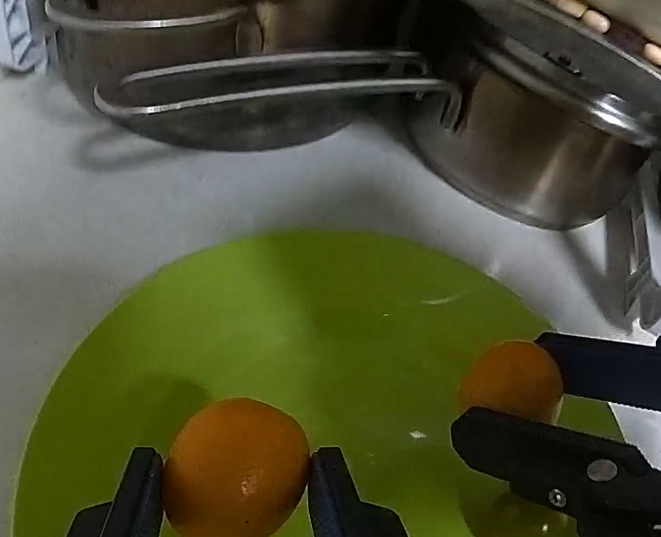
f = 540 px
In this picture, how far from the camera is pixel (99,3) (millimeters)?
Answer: 204
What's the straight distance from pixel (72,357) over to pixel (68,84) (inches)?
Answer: 8
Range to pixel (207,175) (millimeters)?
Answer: 257
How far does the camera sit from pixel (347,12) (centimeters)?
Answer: 22
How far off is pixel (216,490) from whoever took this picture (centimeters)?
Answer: 10
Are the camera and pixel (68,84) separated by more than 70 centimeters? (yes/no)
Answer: no
